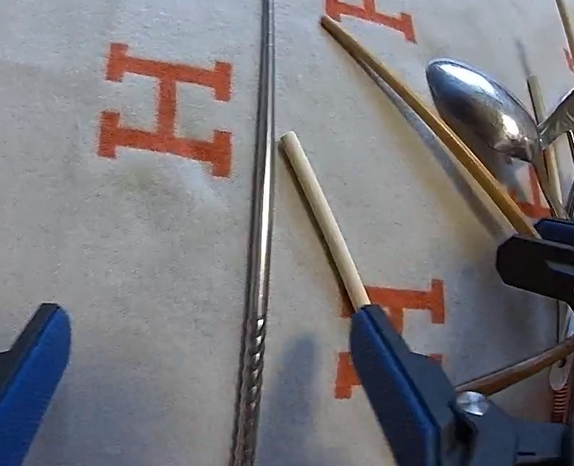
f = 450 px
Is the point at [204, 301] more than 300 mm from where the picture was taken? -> no
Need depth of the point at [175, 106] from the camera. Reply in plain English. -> Around 148 mm.
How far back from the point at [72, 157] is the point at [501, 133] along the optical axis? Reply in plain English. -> The point at [501, 133] is 47 mm farther back.
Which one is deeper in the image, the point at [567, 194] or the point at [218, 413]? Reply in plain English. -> Looks like the point at [567, 194].
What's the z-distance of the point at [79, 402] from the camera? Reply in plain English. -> Depth: 123 mm.
